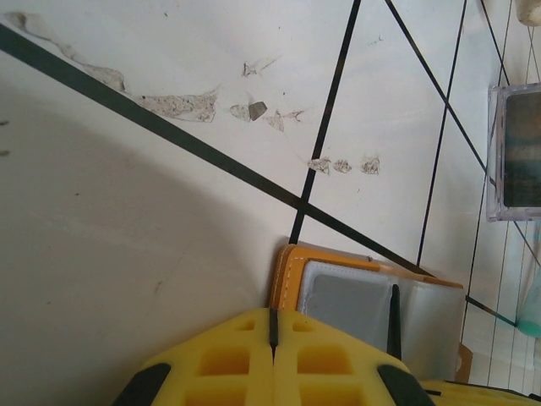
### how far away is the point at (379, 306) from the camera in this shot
Close to 13.2 centimeters.

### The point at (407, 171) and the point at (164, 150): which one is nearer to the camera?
The point at (164, 150) sits closer.

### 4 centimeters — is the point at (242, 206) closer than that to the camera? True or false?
false

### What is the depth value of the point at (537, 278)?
41.4 centimeters.

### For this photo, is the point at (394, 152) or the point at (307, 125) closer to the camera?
That's the point at (307, 125).

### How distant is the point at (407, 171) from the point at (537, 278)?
They're about 38.5 centimeters apart.

